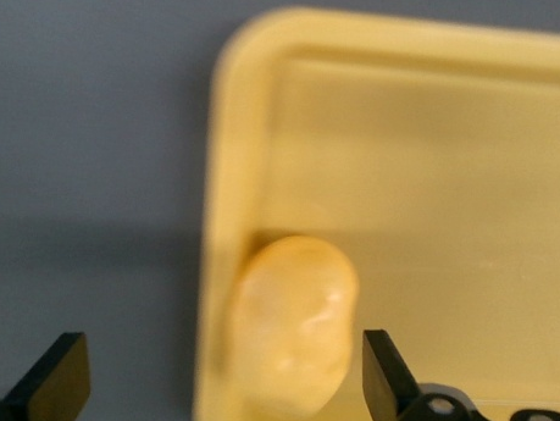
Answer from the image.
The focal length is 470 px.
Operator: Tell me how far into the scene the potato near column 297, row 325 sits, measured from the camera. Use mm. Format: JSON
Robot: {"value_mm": 238}
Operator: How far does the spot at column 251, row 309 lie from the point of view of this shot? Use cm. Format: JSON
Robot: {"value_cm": 24.1}
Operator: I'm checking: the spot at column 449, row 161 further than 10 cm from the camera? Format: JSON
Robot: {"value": true}
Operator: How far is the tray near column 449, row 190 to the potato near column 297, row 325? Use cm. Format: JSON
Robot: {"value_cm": 11.2}
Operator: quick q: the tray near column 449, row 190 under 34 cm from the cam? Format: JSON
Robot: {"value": true}
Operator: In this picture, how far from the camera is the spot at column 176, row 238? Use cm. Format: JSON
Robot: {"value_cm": 26.5}
